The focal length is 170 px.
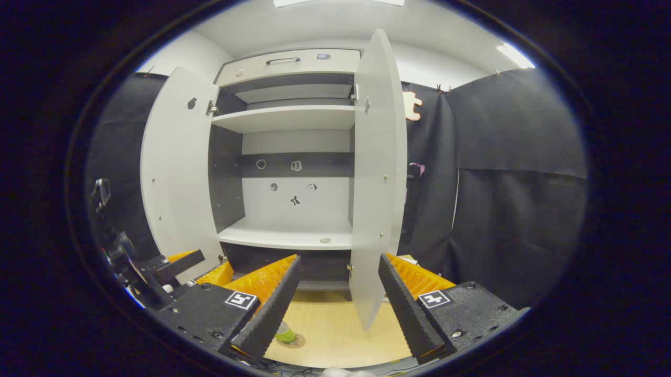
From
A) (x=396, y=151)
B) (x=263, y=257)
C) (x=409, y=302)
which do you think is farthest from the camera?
(x=263, y=257)

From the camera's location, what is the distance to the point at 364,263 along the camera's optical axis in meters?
0.363

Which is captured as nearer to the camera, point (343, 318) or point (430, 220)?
point (343, 318)

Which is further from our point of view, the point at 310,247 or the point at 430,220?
the point at 430,220

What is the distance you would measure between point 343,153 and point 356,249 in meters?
0.451

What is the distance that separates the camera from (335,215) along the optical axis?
0.743 meters

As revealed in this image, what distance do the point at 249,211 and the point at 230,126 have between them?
44.7 centimetres

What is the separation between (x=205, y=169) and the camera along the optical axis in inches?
16.41

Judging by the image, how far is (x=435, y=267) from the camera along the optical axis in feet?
3.402

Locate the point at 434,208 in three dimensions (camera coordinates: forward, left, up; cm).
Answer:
(99.0, -67.4, -12.3)

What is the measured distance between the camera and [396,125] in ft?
0.628

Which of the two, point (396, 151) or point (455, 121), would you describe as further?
point (455, 121)

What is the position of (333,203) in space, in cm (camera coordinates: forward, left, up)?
(73.2, 1.1, -5.6)

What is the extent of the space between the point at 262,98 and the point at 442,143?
1112 millimetres

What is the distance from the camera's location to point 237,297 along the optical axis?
0.207 ft

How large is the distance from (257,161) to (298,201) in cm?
28.2

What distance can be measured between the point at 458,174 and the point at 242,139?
132.0 centimetres

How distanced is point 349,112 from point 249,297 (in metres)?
0.534

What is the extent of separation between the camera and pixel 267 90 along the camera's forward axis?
1.696ft

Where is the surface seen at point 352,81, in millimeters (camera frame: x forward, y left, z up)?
(482, -61, 461)

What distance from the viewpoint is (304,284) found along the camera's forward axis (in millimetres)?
587

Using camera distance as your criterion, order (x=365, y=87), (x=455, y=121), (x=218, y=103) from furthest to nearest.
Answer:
(x=455, y=121), (x=218, y=103), (x=365, y=87)

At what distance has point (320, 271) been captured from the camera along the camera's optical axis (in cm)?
65.6
